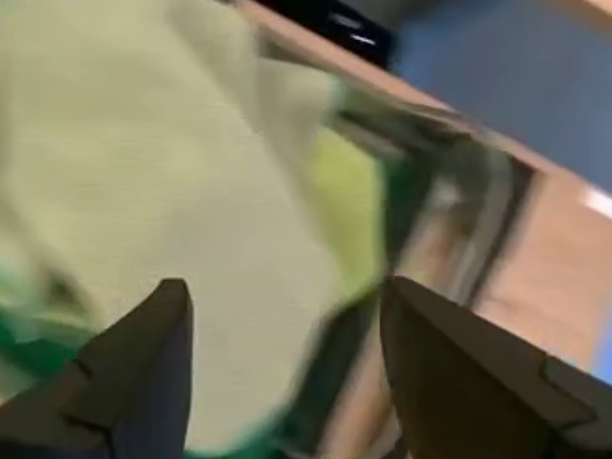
Tell me the distance from the viewpoint to the pale green towel at (114, 159).
24.4 centimetres
Please tell me the depth of point (146, 356) as seen from the camera.
7.6 centimetres
Is point (493, 136) further back in the scene than point (505, 420)? (yes/no)
Yes
Report the depth value at point (172, 46).
24.3 centimetres
In the actual world, point (493, 136) is how far from the pale green towel at (114, 159)?
25.3 centimetres
how far between point (599, 204) and point (597, 4)
13.1 centimetres
Distance of point (337, 114) from the lens?
38.6 centimetres
How far into the scene is point (597, 4), counting from the camera?
42.3 centimetres
